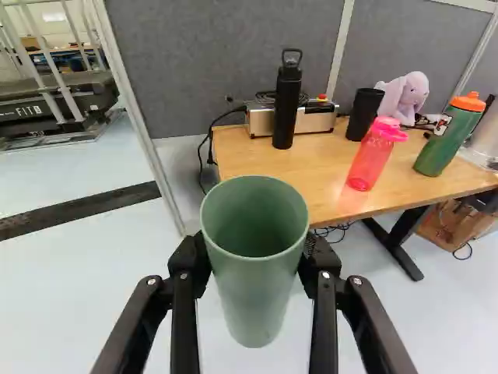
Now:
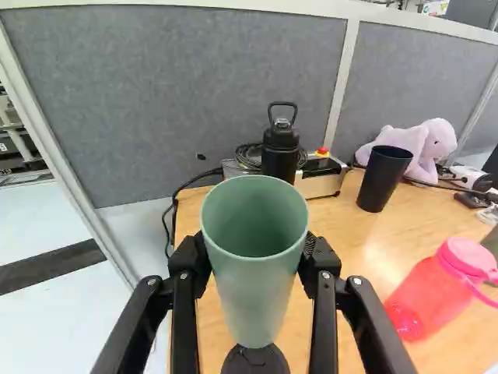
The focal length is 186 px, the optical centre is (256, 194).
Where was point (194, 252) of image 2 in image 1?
on the gripper
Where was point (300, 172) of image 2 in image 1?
[303, 108]
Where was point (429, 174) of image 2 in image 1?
[406, 118]
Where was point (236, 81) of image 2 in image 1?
[257, 37]
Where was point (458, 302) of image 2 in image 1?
[379, 149]
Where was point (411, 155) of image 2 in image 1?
[383, 93]
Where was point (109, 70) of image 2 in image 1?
[169, 27]
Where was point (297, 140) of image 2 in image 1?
[301, 74]
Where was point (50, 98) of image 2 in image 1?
[127, 47]
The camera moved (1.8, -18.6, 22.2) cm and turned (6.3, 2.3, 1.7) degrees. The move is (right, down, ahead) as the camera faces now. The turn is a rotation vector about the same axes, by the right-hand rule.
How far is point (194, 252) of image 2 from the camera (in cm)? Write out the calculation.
In image 1: it moves with the camera, so can't triangulate
Depth by eye ≈ 13.2 cm
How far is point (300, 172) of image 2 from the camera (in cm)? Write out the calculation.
In image 1: (303, 108)
Lens distortion: small
With the camera's turn undone = (303, 108) rotated by (-6.3, -2.3, -1.7) degrees = (291, 131)
Parallax in y = 131 - 172 = -41 px
Pixels from centre = 131 - 194 = -63 px
Depth = (focal length × move down - pixels from centre × move ahead) / parallax = (186 × (-18.6) - (-63) × 22.2) / (-41) = (-3459.6 - (-1398.6)) / (-41) = -2061 / (-41) = 50.3 cm
